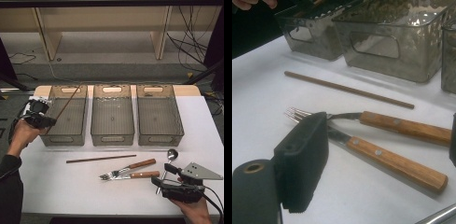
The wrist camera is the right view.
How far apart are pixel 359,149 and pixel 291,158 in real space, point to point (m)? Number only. 0.133
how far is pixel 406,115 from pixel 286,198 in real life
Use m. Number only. 0.179
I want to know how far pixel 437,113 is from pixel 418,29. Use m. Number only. 0.093
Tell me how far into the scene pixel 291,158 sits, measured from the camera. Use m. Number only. 0.065
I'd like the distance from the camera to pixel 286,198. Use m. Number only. 0.069
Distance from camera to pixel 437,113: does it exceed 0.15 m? Yes
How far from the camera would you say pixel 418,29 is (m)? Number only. 0.207
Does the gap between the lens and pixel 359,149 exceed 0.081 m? Yes
